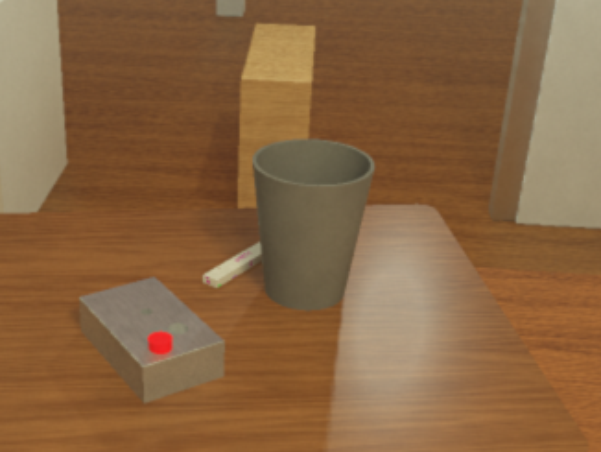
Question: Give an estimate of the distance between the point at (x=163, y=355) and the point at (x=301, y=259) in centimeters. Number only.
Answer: 14

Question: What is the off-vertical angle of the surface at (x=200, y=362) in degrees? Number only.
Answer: 0

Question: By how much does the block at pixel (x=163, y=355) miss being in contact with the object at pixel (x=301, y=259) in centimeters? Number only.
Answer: 8

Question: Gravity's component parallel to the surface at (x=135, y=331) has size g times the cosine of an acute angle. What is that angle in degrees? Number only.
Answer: 90

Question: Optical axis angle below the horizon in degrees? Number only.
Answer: 26

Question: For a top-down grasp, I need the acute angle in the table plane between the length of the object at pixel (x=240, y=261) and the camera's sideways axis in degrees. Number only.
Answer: 56

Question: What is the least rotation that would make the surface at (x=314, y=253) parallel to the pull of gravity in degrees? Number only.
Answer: 7

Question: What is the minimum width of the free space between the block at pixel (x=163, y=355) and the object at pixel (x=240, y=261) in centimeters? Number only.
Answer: 6

